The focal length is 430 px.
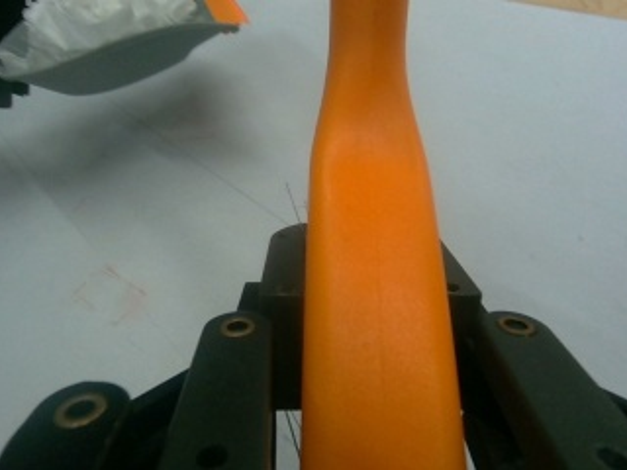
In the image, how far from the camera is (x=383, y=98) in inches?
3.55

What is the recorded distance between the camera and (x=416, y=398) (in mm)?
64

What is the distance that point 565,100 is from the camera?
279mm

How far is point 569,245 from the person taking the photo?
21.1 centimetres

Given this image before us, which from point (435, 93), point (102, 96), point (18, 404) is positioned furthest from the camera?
point (102, 96)

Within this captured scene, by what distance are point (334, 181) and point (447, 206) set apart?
0.17m

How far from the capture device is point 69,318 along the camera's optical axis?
240 millimetres

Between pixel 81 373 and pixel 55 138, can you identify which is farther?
pixel 55 138

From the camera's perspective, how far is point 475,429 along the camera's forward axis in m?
0.07

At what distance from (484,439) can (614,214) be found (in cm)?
20.1

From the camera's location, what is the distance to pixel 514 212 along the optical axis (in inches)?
9.05

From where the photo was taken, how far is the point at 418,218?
7.9cm

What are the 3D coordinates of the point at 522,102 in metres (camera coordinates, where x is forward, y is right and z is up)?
(0.285, 0.141, 0.089)

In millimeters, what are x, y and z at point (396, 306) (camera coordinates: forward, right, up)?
(71, 14, -12)

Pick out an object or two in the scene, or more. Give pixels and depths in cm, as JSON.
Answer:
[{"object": "hand brush", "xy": [373, 226], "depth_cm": 7.8}, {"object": "dustpan", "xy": [114, 44], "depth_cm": 22.9}]

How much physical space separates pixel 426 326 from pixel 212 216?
220 mm

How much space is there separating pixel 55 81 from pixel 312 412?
0.871 feet

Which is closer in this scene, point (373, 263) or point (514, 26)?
point (373, 263)
